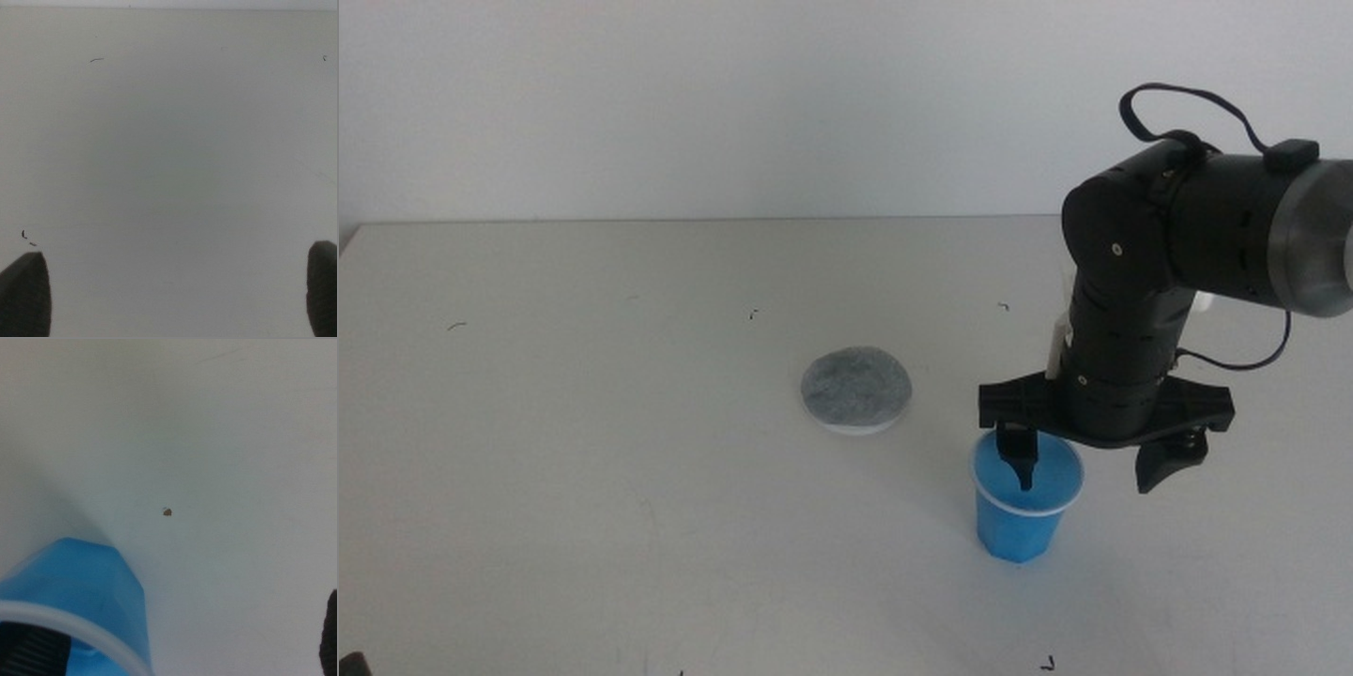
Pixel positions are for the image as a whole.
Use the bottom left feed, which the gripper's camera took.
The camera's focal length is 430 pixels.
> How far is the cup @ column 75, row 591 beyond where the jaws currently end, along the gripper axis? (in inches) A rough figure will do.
1
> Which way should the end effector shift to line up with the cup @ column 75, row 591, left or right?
left
